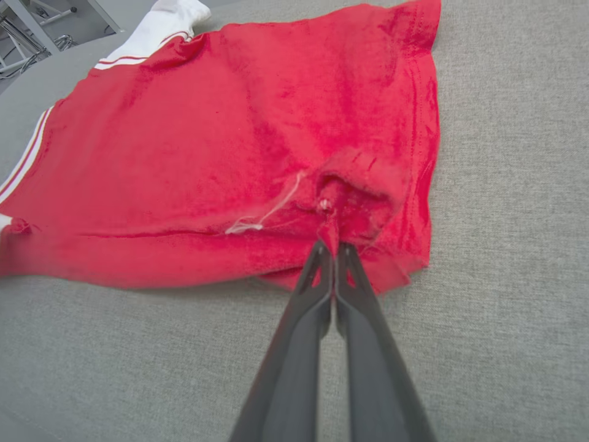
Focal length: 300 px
Could you estimate how far the spot at pixel [73, 182] is from the camera, in centimeters? Tell me briefly.
Close to 30.1 centimeters.
Could you estimate how far the spot at pixel [431, 68] is from the camera, in centimeters? Tell me briefly.
Close to 20.5 centimeters.
Could you estimate how far the spot at pixel [258, 345] is from the camera, in centimeters? Tell me briefly.
Close to 18.0 centimeters.
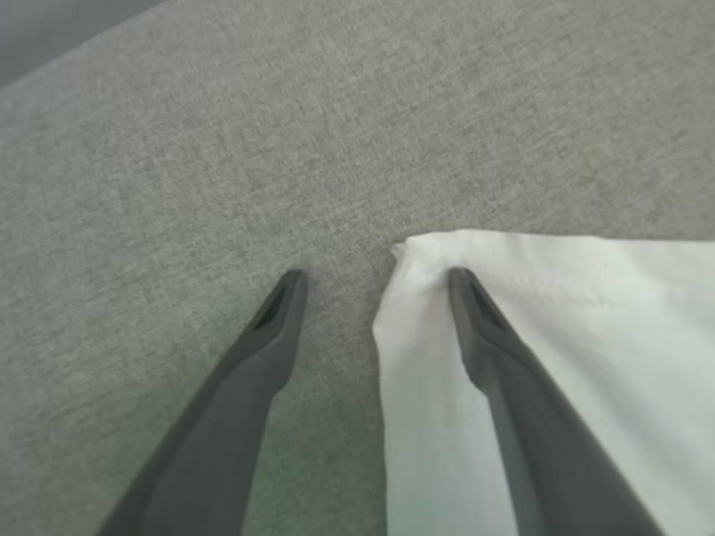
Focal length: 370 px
Could you estimate how far the spot at pixel [589, 352] is from the camera, in centimeters? Tell me briefly.
Close to 9.4 centimeters.
Could you estimate how far the spot at pixel [468, 164] is from the camera, in centimeters? Tell me briefly.
Close to 9.7 centimeters.
Could you estimate how far the spot at pixel [655, 454] is from the camera, in centimeters? Tell me briefly.
Close to 8.8 centimeters.
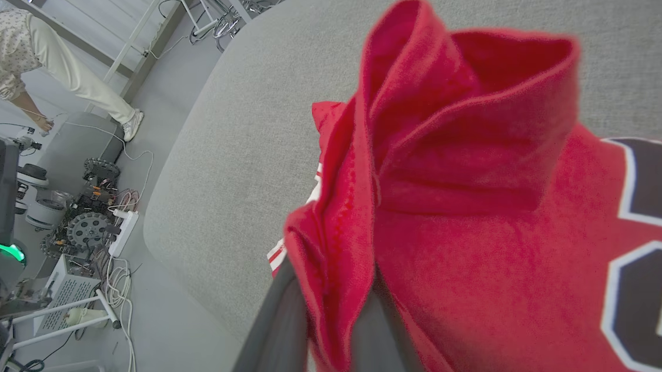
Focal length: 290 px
Could you estimate how far the spot at pixel [231, 137] is from the camera, in centimeters? Tell me briefly.
Close to 39.6 centimeters.
Could you estimate how far the spot at pixel [276, 40] is from the camera, in centimeters? Tell me briefly.
Close to 43.4 centimeters.
Could you estimate how far the spot at pixel [193, 33] is from the camera, in centimeters? Tell me briefly.
Close to 222.9 centimeters.
